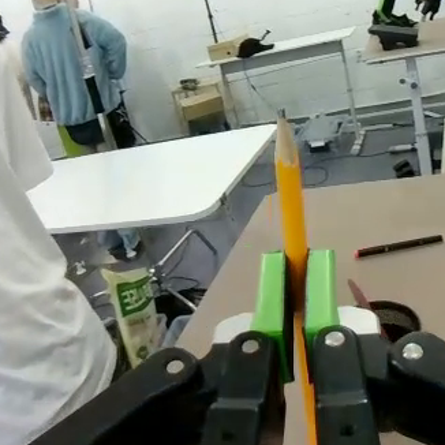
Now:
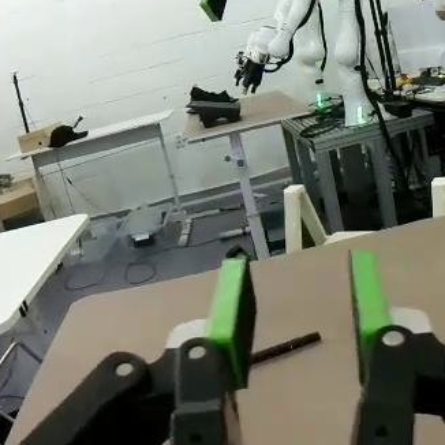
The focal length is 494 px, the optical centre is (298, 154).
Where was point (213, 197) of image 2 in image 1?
[388, 111]
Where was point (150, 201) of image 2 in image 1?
[328, 111]
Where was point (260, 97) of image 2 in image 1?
[438, 22]
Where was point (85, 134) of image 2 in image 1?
[271, 46]
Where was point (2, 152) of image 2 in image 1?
[190, 58]
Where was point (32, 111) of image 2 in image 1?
[220, 22]
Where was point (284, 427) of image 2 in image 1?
[402, 295]
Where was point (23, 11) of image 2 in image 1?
out of view
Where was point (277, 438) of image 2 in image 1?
[396, 301]
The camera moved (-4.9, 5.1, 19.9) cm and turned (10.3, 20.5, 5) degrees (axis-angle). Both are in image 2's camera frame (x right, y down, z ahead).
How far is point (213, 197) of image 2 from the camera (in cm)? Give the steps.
Same point in image 1: (388, 111)
Lens distortion: small
Without the rotation = (388, 111) rotated by (-10.3, -20.5, -5) degrees = (209, 201)
Shift in x = 209 - 213 = -4 px, too small to triangulate
Depth by eye ≈ 418.5 cm
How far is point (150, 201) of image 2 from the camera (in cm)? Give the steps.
Same point in image 1: (328, 111)
Lens distortion: small
Without the rotation = (328, 111) rotated by (-10.3, -20.5, -5) degrees = (146, 206)
Shift in y = 206 - 201 = 5 px, too small to triangulate
Depth by eye ≈ 405.7 cm
